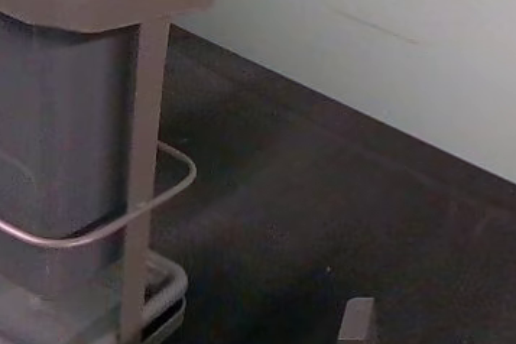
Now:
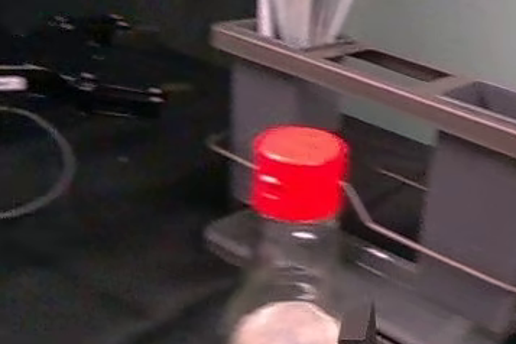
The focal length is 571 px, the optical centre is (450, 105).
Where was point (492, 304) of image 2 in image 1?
[31, 263]
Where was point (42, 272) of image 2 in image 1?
out of view
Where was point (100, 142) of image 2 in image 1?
out of view
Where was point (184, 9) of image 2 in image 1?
out of view
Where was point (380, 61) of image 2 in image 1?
out of view
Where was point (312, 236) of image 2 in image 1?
out of view
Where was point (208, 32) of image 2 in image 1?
out of view
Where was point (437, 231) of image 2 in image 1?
out of view
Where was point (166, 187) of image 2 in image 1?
out of view
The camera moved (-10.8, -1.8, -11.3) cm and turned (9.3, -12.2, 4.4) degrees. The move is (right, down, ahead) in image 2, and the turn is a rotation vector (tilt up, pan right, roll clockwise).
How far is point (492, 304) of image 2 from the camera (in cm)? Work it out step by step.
Same point in image 1: (31, 263)
Lens distortion: too large to triangulate
Depth ≈ 30.0 cm
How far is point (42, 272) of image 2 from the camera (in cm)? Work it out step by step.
Same point in image 1: out of view, so can't triangulate
Depth ≈ 35.5 cm
